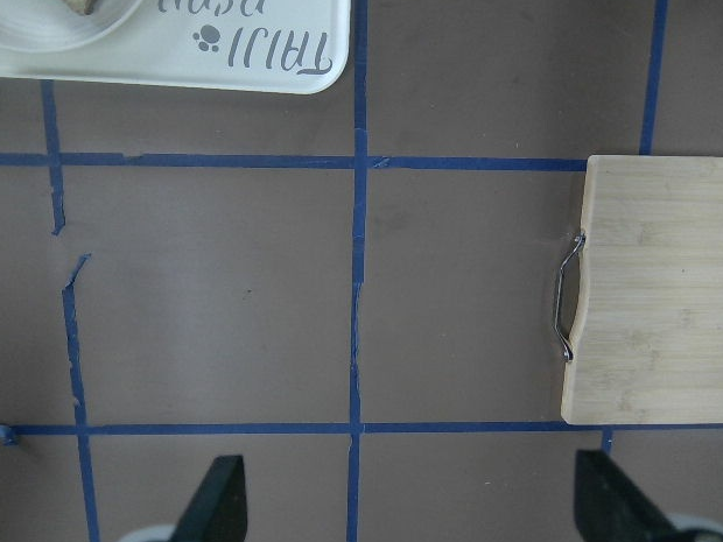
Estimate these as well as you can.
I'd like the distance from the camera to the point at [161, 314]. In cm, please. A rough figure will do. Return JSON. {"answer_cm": 46}
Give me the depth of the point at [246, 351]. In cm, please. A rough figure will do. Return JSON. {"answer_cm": 47}
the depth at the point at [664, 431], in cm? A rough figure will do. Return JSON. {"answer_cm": 50}
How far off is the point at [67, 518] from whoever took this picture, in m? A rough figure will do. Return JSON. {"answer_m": 0.51}
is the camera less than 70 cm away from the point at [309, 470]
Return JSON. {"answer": true}
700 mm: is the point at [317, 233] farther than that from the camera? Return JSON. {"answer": false}
